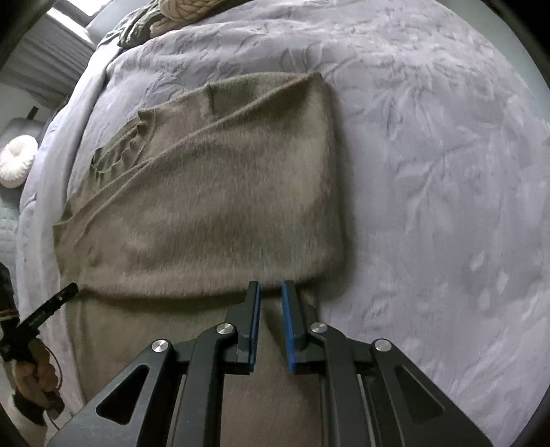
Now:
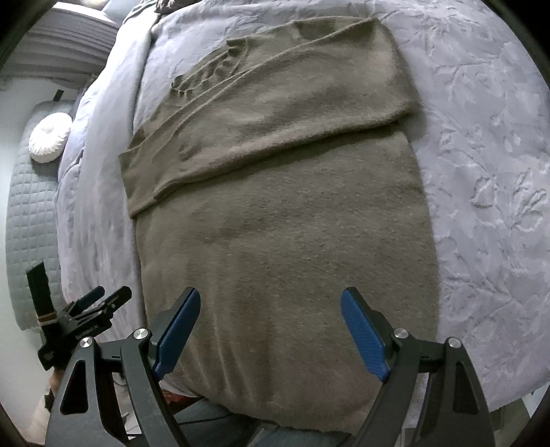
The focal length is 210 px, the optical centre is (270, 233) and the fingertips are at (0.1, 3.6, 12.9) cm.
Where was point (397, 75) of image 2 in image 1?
[319, 199]
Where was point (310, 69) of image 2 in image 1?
[201, 177]
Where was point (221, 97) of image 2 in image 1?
[117, 199]
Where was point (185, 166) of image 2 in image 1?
[92, 275]
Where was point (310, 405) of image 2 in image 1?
out of view
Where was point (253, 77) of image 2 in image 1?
[144, 180]
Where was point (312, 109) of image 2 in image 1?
[194, 247]
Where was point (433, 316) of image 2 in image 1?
out of view
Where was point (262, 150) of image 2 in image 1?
[142, 294]
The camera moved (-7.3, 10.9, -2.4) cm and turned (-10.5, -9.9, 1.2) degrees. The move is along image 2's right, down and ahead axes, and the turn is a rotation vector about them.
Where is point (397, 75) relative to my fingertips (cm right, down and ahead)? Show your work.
In image 1: (319, 199)
Lens distortion: too large to triangulate
Depth by eye ~ 13.2 cm
Right of the camera ~ 12.6 cm
Down from the camera ~ -15.6 cm
From the fingertips = (right, down, depth) - fingertips = (12.6, -15.6, 13.2) - (0.1, 3.6, 12.9) = (12.5, -19.2, 0.3) cm
Between the fingers? no
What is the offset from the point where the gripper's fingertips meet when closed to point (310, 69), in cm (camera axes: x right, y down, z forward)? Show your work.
In image 1: (201, 177)
Lens distortion: too large to triangulate
Depth by eye ~ 17.6 cm
Right of the camera ~ 4.5 cm
Down from the camera ~ -18.2 cm
From the fingertips = (right, down, depth) - fingertips = (4.5, -18.2, 17.6) - (0.1, 3.6, 12.9) = (4.4, -21.8, 4.7) cm
Between the fingers? no
